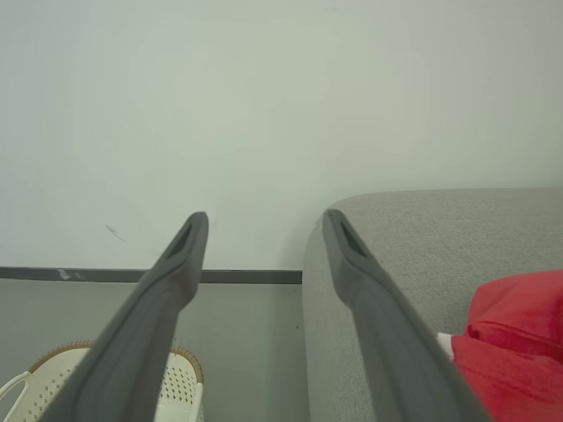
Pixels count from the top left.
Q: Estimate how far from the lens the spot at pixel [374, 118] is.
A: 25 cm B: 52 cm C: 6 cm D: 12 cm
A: B
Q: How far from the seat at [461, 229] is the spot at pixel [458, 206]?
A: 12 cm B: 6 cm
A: B
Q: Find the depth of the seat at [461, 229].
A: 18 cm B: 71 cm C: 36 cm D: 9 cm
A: C
